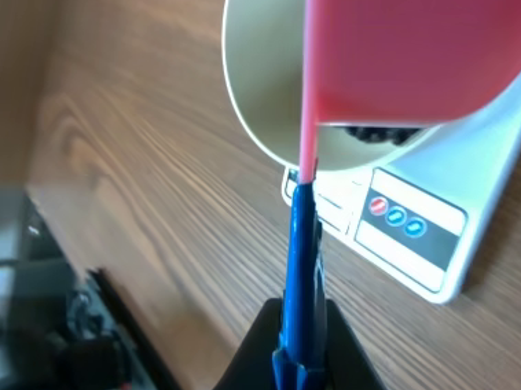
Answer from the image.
(1) Left or right: where is the scale located at (407, 210) relative to the jaws?
Solution: Right, as far as I can tell.
(2) Would moving the gripper 70 mm in its pointing direction leave it still before the scale located at (407, 210)? Reply YES or NO.
Solution: YES.
